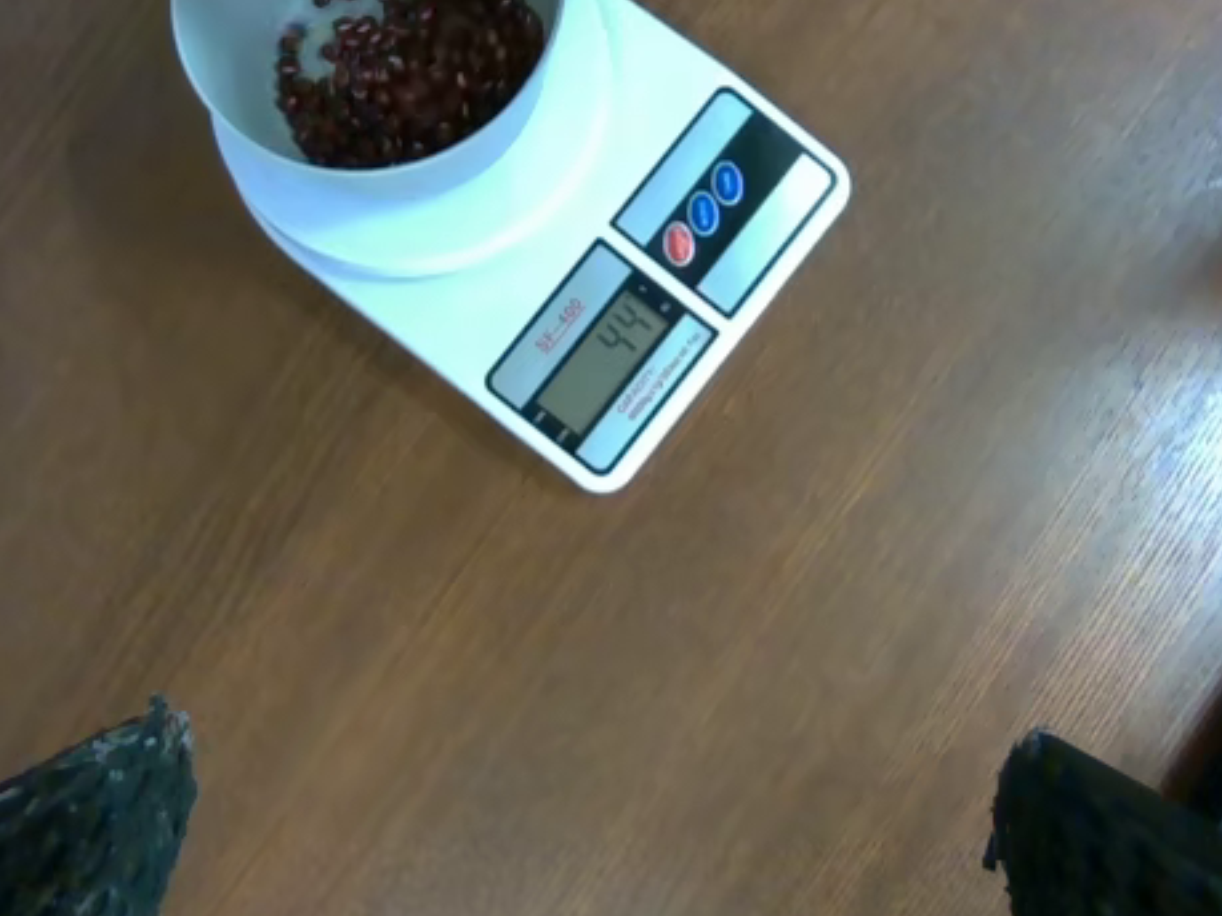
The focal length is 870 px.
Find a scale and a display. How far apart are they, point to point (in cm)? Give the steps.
Scale: at (573, 278), depth ≈ 31.1 cm
Display: at (597, 368), depth ≈ 31.1 cm
Offset across the image ≈ 3.4 cm
Depth offset = 31.1 - 31.1 = 0.0 cm
Distance = √(offset across the image² + depth offset²) = √(3.4² + 0.0²) = 3.4 cm
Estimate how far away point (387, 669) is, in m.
0.321
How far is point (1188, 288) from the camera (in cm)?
32.3
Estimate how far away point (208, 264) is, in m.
0.343
